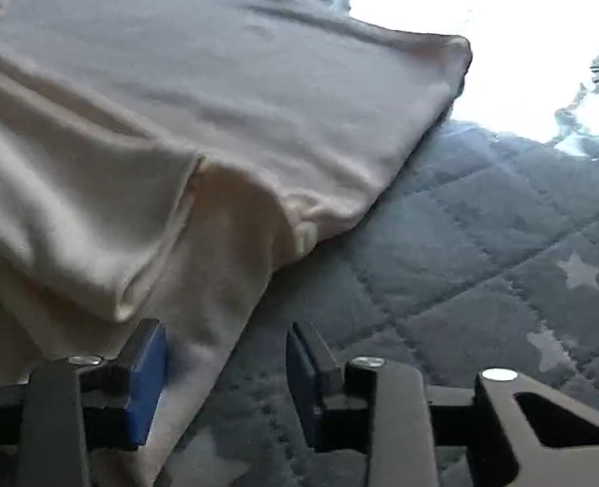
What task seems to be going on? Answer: Handling or folding fabric.
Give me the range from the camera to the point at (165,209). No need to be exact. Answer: 20 cm
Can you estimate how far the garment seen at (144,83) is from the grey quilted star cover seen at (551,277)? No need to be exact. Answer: 21 cm
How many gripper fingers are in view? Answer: There are two gripper fingers in view.
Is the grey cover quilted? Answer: Yes, the grey cover is quilted.
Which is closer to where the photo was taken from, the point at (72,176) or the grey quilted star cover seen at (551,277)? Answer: the point at (72,176)
